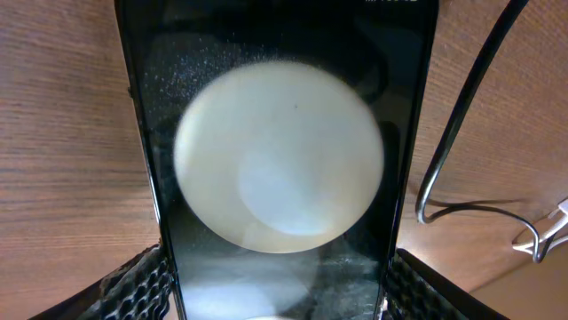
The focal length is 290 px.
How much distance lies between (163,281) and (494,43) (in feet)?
0.511

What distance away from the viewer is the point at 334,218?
85mm

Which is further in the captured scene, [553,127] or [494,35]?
[553,127]

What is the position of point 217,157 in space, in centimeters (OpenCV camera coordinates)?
(-1.7, -0.1, 7.5)

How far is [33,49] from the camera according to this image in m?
0.074

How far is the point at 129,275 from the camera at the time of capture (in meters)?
0.071

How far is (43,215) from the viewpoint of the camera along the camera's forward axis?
0.376ft

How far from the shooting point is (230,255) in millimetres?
89

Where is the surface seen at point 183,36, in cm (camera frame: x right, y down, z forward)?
(-2.3, -2.8, 6.5)

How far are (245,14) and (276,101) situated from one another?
2.0 cm

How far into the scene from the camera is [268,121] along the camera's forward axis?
0.236ft

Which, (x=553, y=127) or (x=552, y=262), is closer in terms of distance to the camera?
(x=553, y=127)

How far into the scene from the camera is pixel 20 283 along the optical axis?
0.141 m

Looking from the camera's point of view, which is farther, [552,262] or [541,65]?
[552,262]

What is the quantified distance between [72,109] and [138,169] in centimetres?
3.2

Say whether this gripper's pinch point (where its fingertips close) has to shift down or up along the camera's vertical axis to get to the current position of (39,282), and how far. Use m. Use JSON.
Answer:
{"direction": "down", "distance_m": 0.028}

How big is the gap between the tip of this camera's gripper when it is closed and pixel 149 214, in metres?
0.074

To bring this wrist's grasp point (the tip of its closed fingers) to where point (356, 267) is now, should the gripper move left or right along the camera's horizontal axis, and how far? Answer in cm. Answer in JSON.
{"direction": "right", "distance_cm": 2.5}

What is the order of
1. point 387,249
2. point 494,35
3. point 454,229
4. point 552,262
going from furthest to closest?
point 552,262 → point 454,229 → point 494,35 → point 387,249

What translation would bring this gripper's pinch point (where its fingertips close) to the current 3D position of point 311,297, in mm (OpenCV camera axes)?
(10, 13, 3)

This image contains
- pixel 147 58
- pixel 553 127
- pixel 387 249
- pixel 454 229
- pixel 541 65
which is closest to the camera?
pixel 147 58

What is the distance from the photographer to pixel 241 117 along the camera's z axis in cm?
7.1

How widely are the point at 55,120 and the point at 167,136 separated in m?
0.045

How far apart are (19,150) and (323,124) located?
3.85 inches

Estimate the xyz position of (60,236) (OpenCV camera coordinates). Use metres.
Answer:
(-0.099, 0.033, 0.126)

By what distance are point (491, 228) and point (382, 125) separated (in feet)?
1.170

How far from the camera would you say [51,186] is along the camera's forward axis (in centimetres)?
10.6
